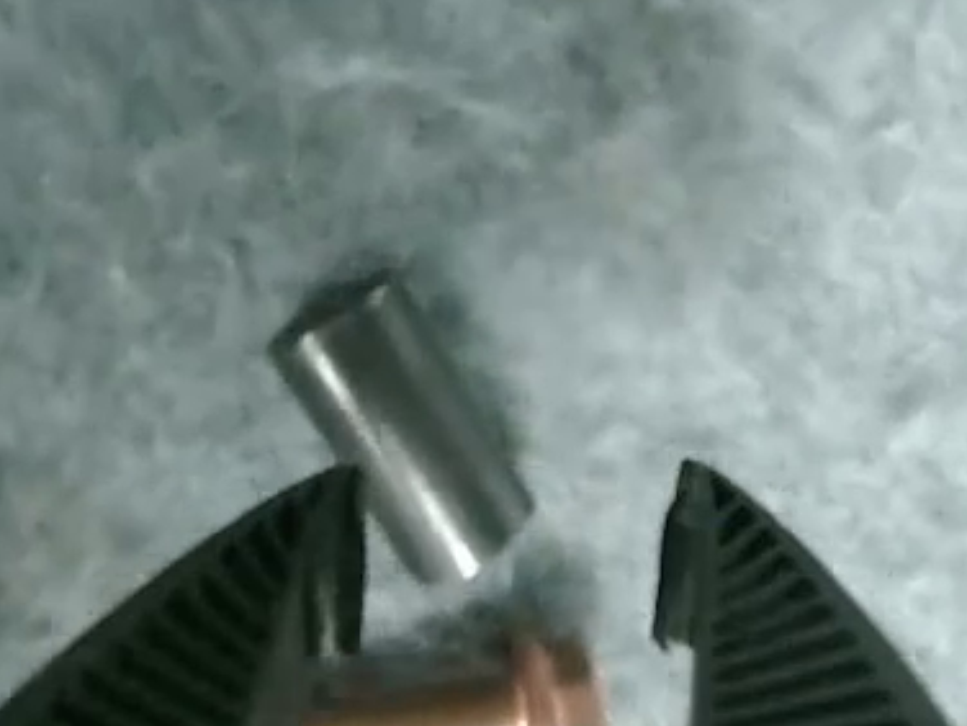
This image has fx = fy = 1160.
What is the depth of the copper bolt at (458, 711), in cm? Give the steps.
Actual size ≈ 3.4 cm
Edge pixels: (333, 706), (605, 718)
Size in the image = sqrt((605 - 333)^2 + (718 - 706)^2) = 272 px
Depth = focal length * actual size / size in the image = 1160 * 3.4 / 272 = 14.5 cm
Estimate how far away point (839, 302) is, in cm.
15.8
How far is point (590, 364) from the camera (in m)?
0.151
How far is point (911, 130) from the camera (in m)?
0.158
